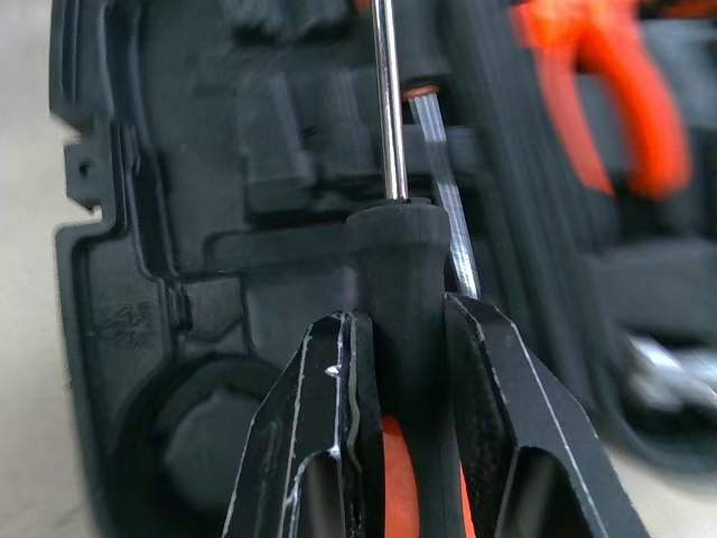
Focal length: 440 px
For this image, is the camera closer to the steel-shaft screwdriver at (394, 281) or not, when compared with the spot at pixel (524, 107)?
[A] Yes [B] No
[A] Yes
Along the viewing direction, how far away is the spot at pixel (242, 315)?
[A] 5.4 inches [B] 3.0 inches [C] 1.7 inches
[A] 5.4 inches
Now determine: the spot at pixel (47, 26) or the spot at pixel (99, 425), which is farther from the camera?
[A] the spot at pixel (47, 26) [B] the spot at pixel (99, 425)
[A] the spot at pixel (47, 26)
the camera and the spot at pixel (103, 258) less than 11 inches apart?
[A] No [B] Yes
[B] Yes
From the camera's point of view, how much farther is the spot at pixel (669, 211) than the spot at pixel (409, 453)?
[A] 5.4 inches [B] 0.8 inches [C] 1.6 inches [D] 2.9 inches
[D] 2.9 inches
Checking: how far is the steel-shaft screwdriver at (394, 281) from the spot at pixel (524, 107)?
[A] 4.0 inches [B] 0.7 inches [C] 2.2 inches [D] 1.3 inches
[A] 4.0 inches
